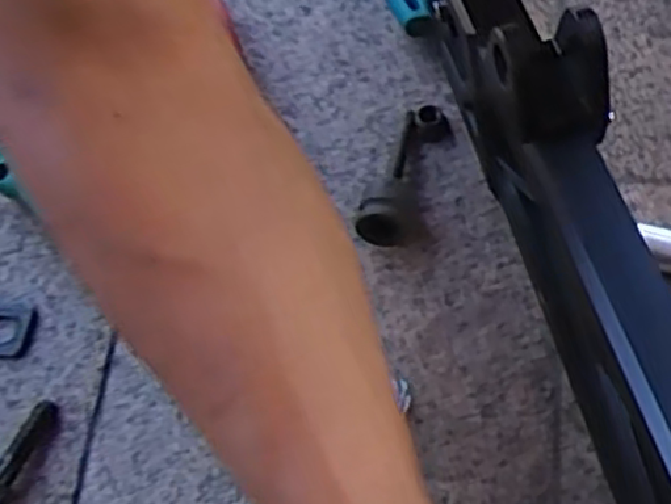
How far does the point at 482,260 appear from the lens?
41.6 cm

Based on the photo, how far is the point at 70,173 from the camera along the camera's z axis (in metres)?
0.286

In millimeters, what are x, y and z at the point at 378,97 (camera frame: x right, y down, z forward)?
(23, -80, 466)

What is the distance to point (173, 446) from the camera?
0.396 m

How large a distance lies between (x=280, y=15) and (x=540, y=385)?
0.823ft

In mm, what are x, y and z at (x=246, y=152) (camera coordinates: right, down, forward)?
(-28, -32, 298)

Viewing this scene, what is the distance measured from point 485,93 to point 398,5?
10.8 centimetres

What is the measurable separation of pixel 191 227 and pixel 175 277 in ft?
0.054

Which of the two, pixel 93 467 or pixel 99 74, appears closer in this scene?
pixel 99 74

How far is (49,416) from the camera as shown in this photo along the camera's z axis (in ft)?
1.341

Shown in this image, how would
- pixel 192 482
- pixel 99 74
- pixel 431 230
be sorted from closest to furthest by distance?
1. pixel 99 74
2. pixel 192 482
3. pixel 431 230

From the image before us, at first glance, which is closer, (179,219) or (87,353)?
(179,219)

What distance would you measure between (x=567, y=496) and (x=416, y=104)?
213 mm

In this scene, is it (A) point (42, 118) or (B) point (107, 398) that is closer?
(A) point (42, 118)

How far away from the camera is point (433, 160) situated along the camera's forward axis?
44.3cm

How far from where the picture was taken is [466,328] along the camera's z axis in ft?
1.314

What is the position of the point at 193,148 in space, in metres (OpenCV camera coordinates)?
(-0.044, -0.032, 0.291)

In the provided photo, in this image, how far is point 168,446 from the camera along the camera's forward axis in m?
0.396

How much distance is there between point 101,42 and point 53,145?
3.5 centimetres

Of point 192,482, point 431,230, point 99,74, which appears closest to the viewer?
point 99,74

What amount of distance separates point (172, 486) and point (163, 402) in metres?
0.038

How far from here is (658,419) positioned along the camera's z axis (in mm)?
271

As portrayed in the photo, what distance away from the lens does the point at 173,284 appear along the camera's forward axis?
290 millimetres
